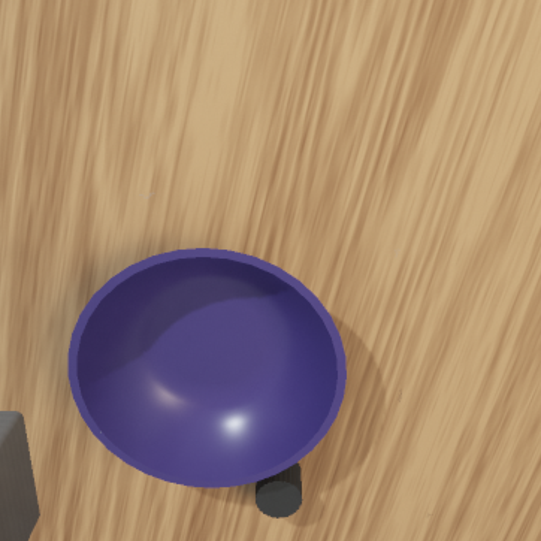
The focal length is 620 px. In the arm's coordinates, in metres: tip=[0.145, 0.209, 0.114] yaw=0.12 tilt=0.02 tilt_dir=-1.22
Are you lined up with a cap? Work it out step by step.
Cap: at (280, 493)
Going straight down, the gripper lands at: (285, 203)
Gap right in the image ≈ -0.004 m
Gap up in the image ≈ -0.112 m
Image right, in the arm's axes = (cos(yaw), sin(yaw)) = (cos(0.12), sin(0.12)) = (0.993, 0.120)
Image up, in the arm's axes = (-sin(yaw), cos(yaw)) = (-0.120, 0.993)
Move = gap right × image right + gap up × image up = -0.004 × (0.993, 0.120) + (-0.112) × (-0.120, 0.993) = (0.009, -0.112) m
Goal = tip + move = (0.145, 0.209) + (0.009, -0.112) = (0.154, 0.097) m
Length of the move = √(0.009² + (-0.112)²) = 0.112 m
Lined up (within 0.02 m)? 0.112 ≥ 0.02, so no
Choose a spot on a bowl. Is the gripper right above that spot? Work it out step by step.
Bowl: at (206, 368)
Going straight down, the gripper lands at: (285, 203)
Gap right in the image ≈ -0.031 m
Gap up in the image ≈ -0.063 m
Image right, in the arm's axes = (cos(yaw), sin(yaw)) = (cos(0.12), sin(0.12)) = (0.993, 0.120)
Image up, in the arm's axes = (-sin(yaw), cos(yaw)) = (-0.120, 0.993)
Move = gap right × image right + gap up × image up = -0.031 × (0.993, 0.120) + (-0.063) × (-0.120, 0.993) = (-0.023, -0.066) m
Goal = tip + move = (0.145, 0.209) + (-0.023, -0.066) = (0.122, 0.143) m
Length of the move = √((-0.023)² + (-0.066)²) = 0.070 m
Lined up (within 0.02 m)? 0.070 ≥ 0.02, so no
